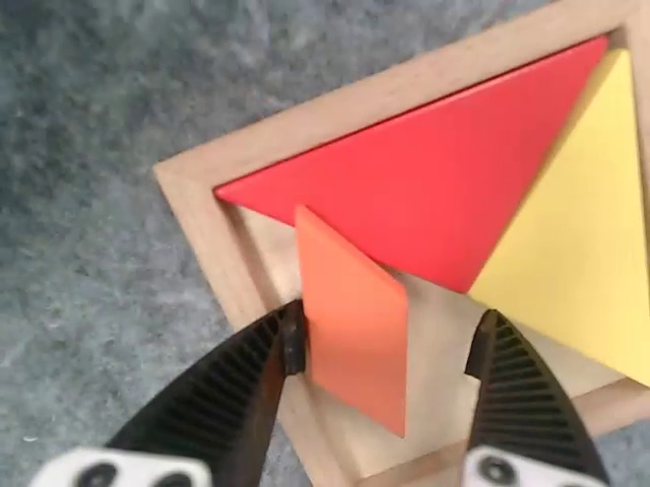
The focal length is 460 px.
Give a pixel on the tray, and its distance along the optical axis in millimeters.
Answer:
(194, 194), 109 millimeters

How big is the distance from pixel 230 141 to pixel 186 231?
0.079 ft

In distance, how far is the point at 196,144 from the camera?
115 mm

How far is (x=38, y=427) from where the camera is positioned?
0.422 feet

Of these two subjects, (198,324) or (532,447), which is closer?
(532,447)

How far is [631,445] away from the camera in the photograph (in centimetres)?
15.7

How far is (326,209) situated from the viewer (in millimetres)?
115

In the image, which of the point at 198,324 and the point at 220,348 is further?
the point at 198,324

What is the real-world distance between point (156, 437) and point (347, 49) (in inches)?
3.68

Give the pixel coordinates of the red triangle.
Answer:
(427,194)

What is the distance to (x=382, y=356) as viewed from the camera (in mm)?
118

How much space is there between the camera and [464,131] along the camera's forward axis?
112 millimetres

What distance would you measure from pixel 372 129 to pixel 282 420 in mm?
86

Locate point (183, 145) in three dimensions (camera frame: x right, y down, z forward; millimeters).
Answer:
(-34, -23, 114)

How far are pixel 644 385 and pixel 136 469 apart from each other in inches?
5.67

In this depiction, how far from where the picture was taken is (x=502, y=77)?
0.357 feet

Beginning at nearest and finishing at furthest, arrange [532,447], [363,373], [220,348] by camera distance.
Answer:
[532,447] < [220,348] < [363,373]

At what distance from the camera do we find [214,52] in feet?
0.359

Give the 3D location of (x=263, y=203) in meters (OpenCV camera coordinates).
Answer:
(-0.014, -0.009, 0.113)
